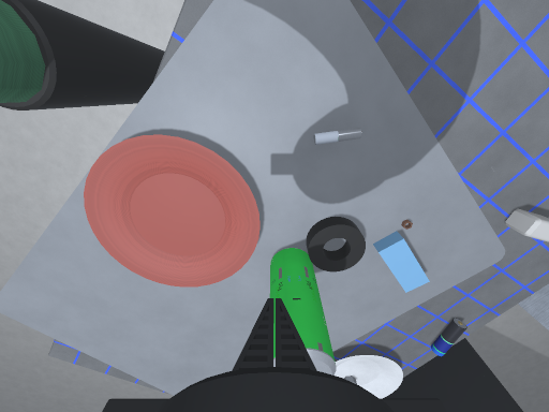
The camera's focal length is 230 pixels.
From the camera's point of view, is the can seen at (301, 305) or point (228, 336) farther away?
point (228, 336)
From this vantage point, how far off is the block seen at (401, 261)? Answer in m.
roughly 0.277 m
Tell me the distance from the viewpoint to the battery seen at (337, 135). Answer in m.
roughly 0.220 m
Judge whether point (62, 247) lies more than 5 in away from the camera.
yes
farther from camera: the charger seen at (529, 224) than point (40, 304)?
no
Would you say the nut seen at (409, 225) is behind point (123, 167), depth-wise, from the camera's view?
yes
